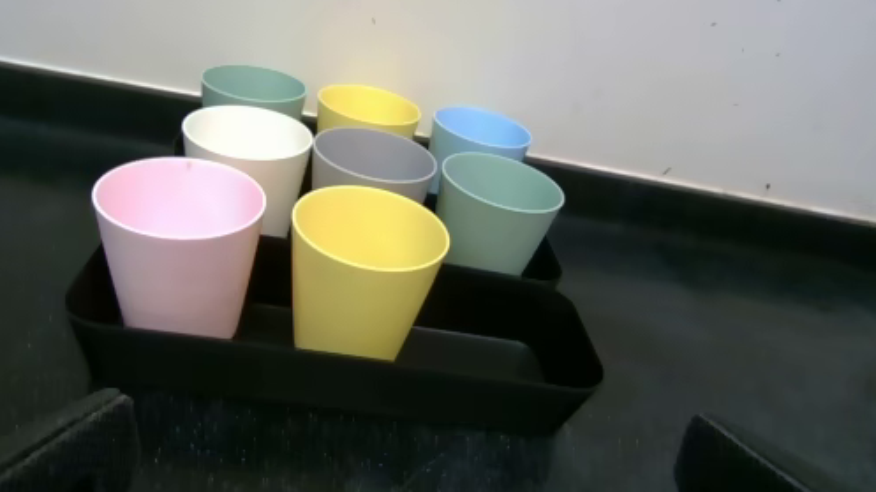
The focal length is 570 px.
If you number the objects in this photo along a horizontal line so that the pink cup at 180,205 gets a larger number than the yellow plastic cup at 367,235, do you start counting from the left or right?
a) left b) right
b
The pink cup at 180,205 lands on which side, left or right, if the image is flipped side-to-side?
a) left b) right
b
